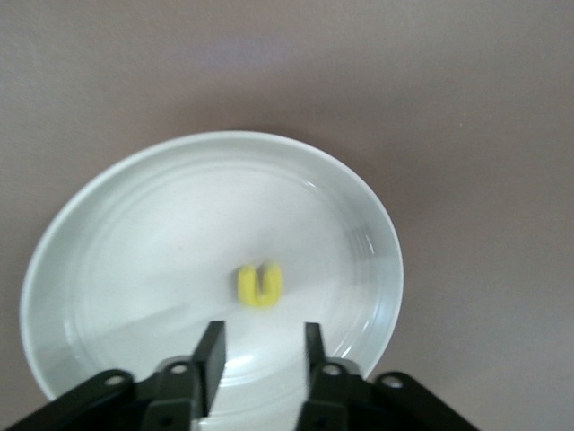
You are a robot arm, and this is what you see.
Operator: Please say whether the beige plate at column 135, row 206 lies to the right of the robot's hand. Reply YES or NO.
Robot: NO
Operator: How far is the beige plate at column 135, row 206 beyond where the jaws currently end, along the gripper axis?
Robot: around 1.4 centimeters
